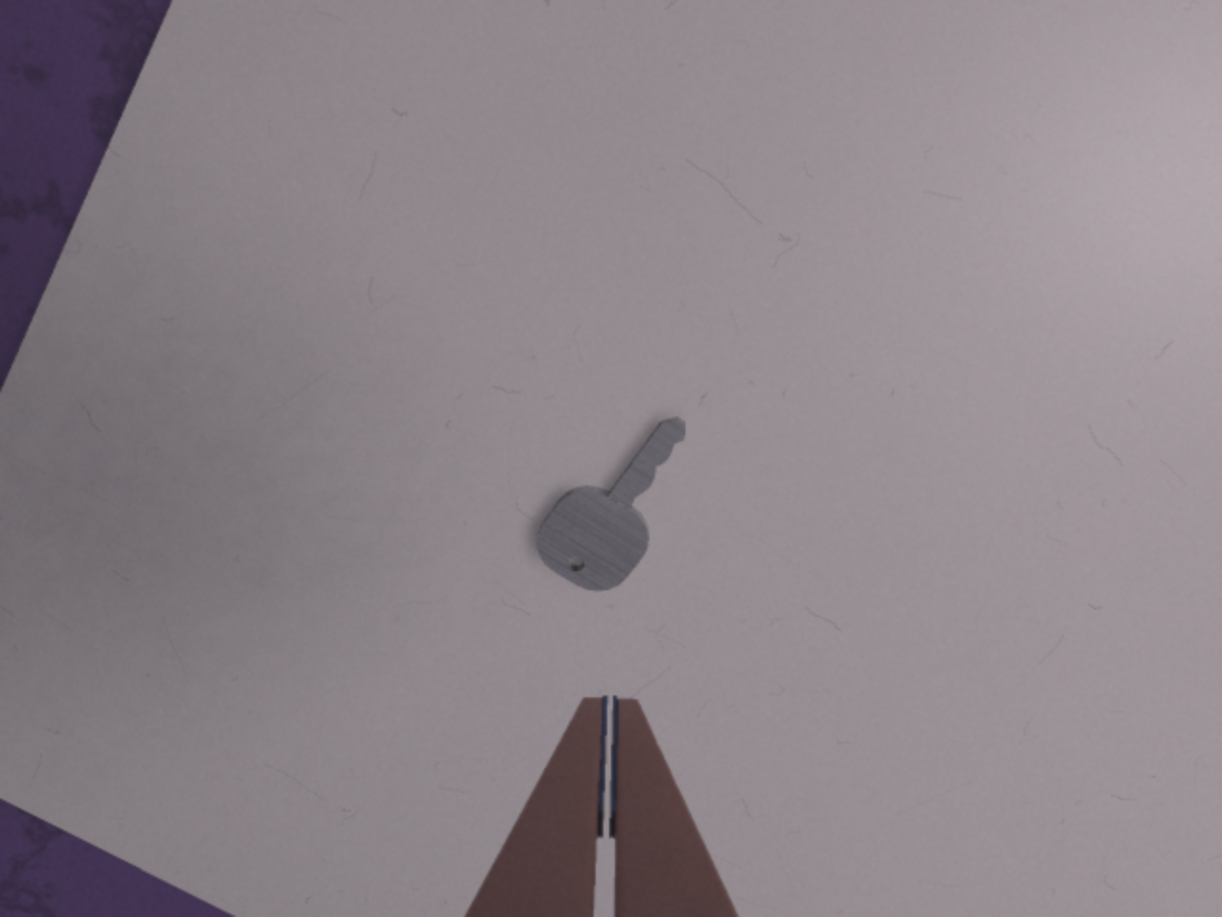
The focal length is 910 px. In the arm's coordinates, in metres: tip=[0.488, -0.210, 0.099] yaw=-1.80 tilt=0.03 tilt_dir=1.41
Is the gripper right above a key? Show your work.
Key: at (606, 520)
Spot straight below the gripper: (628, 476)
Gap right in the picture ≈ -0.005 m
Gap up in the picture ≈ -0.011 m
Picture right, in the arm's axes = (cos(yaw), sin(yaw)) = (cos(-1.80), sin(-1.80)) = (-0.227, -0.974)
Picture up, in the arm's axes = (-sin(yaw), cos(yaw)) = (0.974, -0.227)
Move = gap right · picture right + gap up · picture up = -0.005 · (-0.227, -0.974) + (-0.011) · (0.974, -0.227) = (-0.010, 0.007) m
Goal = tip + move = (0.488, -0.210) + (-0.010, 0.007) = (0.478, -0.203) m
Length of the move = √((-0.010)² + 0.007²) = 0.012 m
Lined up (within 0.02 m)? 0.012 < 0.02, so yes
